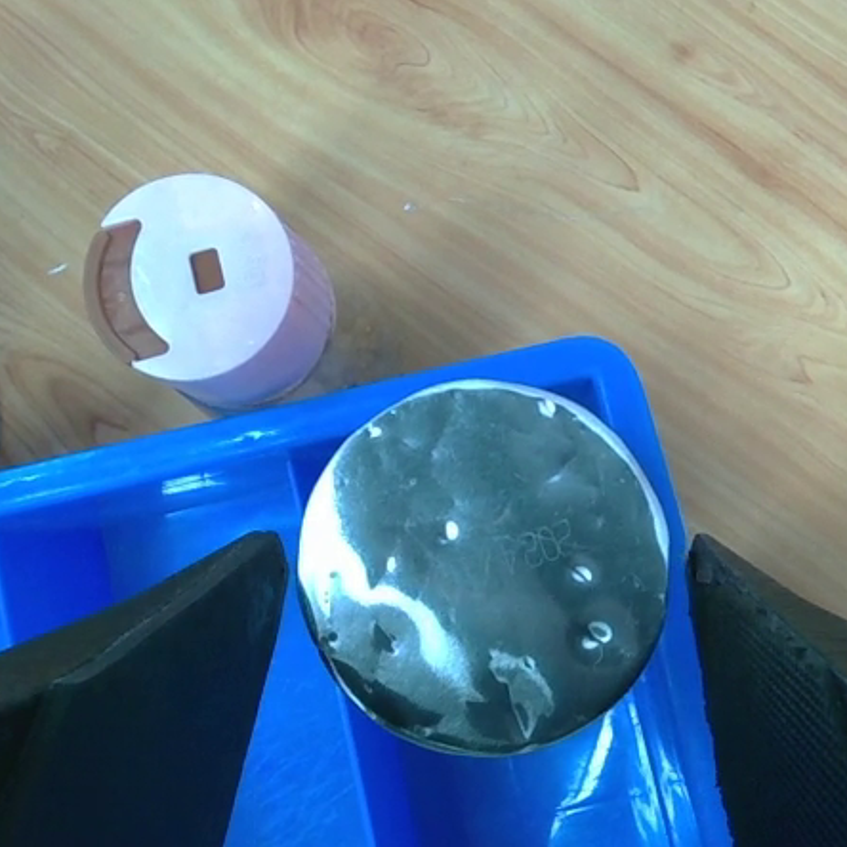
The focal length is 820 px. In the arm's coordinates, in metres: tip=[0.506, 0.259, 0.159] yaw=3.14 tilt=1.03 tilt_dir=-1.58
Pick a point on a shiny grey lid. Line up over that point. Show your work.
Shiny grey lid: at (485, 527)
Where the gripper would land: (476, 552)
Offset right in the image ≈ 0.002 m
Offset up in the image ≈ 0.003 m
Image right, in the arm's axes = (cos(yaw), sin(yaw)) = (cos(3.14), sin(3.14)) = (-1.000, 0.002)
Image up, in the arm's axes = (-sin(yaw), cos(yaw)) = (-0.002, -1.000)
Move = offset right * image right + offset up * image up = 0.002 * (-1.000, 0.002) + 0.003 * (-0.002, -1.000) = (-0.002, -0.003) m
Goal = tip + move = (0.506, 0.259) + (-0.002, -0.003) = (0.504, 0.256) m
Distance to move = sqrt((-0.002)^2 + (-0.003)^2) = 0.004 m
Lined up already (within 0.02 m)? 0.004 < 0.02, so yes
